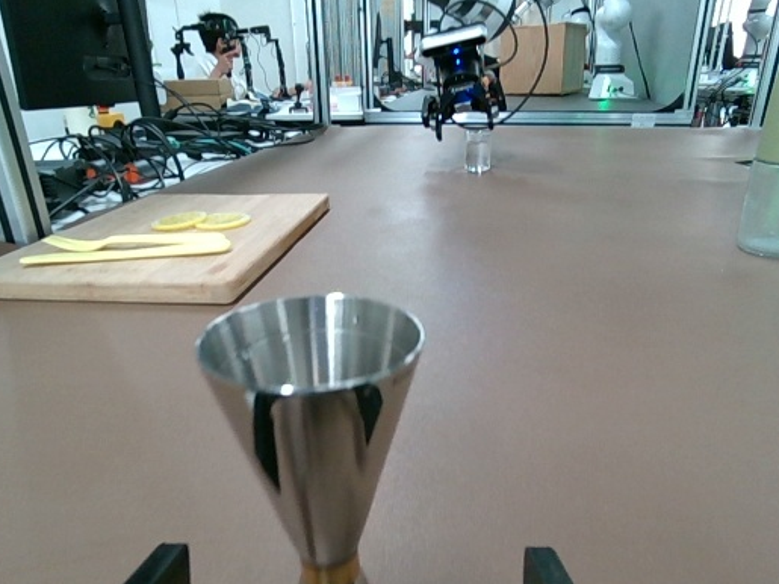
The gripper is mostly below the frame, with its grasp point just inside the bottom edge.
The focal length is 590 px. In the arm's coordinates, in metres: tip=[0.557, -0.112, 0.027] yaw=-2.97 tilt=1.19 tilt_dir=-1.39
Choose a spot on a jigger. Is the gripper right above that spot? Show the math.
Jigger: at (307, 374)
Going straight down, the gripper lands at: (358, 557)
Error right in the picture ≈ -0.007 m
Error up in the picture ≈ 0.000 m
Picture right, in the arm's axes = (cos(yaw), sin(yaw)) = (cos(-2.97), sin(-2.97)) = (-0.985, -0.171)
Picture up, in the arm's axes = (-sin(yaw), cos(yaw)) = (0.171, -0.985)
Move = error right * picture right + error up * picture up = -0.007 * (-0.985, -0.171) + 0.000 * (0.171, -0.985) = (0.007, 0.001) m
Goal = tip + move = (0.557, -0.112) + (0.007, 0.001) = (0.564, -0.111) m
Distance to move = sqrt(0.007^2 + 0.001^2) = 0.007 m
Lined up (within 0.02 m)? 0.007 < 0.02, so yes
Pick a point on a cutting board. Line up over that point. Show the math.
Cutting board: at (217, 277)
Going straight down, the gripper lands at: (358, 557)
Error right in the picture ≈ -0.126 m
Error up in the picture ≈ 0.305 m
Picture right, in the arm's axes = (cos(yaw), sin(yaw)) = (cos(-2.97), sin(-2.97)) = (-0.985, -0.171)
Picture up, in the arm's axes = (-sin(yaw), cos(yaw)) = (0.171, -0.985)
Move = error right * picture right + error up * picture up = -0.126 * (-0.985, -0.171) + 0.305 * (0.171, -0.985) = (0.176, -0.279) m
Goal = tip + move = (0.557, -0.112) + (0.176, -0.279) = (0.733, -0.391) m
Distance to move = sqrt(0.176^2 + (-0.279)^2) = 0.330 m
Lined up before the move (within 0.02 m)? 0.330 >= 0.02, so no
